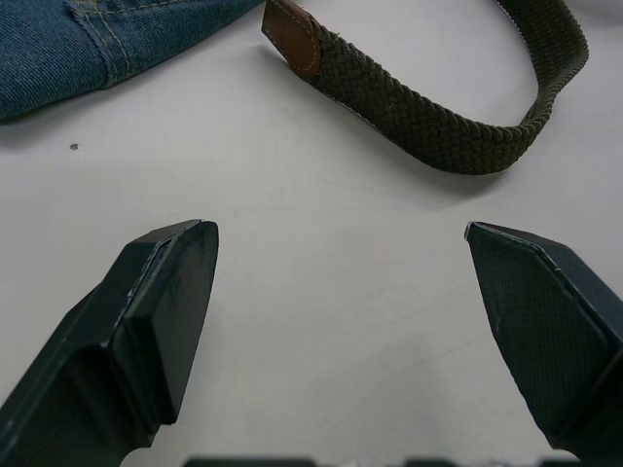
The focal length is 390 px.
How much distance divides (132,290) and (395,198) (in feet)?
0.428

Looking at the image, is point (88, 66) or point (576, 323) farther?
point (88, 66)

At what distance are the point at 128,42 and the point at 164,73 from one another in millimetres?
21

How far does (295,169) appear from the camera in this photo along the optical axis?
0.552ft

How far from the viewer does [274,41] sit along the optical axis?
0.188m

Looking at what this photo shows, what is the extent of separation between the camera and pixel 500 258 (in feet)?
0.273

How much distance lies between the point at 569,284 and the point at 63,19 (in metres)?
0.193

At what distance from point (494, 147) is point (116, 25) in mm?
169

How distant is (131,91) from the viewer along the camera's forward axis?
0.564 feet

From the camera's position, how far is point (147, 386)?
0.063 m

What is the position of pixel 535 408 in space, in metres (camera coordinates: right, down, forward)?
(0.043, 0.033, 0.072)

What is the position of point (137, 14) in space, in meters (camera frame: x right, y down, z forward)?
(-0.076, -0.097, 0.167)

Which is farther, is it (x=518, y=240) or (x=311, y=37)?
(x=311, y=37)

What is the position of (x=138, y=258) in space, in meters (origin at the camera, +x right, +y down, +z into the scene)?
(-0.030, 0.005, 0.068)

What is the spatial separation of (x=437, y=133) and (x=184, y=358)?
0.446 feet

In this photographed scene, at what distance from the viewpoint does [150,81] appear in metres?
0.178

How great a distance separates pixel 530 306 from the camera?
0.073 m

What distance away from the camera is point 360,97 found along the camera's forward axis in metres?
0.174

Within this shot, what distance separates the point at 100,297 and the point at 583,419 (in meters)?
0.081

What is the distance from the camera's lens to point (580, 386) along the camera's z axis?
0.061 metres

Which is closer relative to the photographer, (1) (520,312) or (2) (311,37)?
(1) (520,312)
